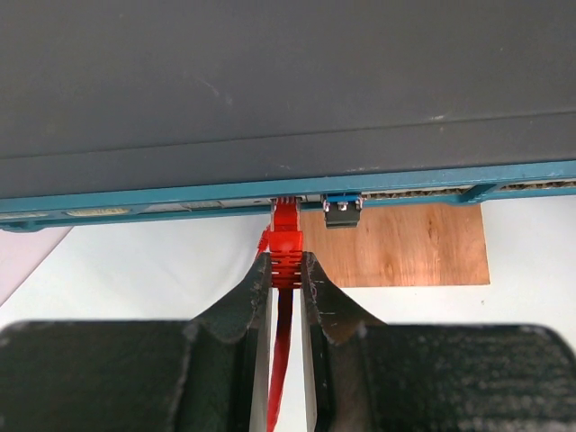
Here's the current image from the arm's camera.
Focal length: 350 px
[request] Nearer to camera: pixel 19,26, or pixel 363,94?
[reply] Pixel 363,94 is closer.
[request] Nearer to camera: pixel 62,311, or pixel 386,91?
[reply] Pixel 386,91 is closer.
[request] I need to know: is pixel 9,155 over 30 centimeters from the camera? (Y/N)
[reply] N
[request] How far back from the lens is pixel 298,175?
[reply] I'd say 11.7 centimeters.
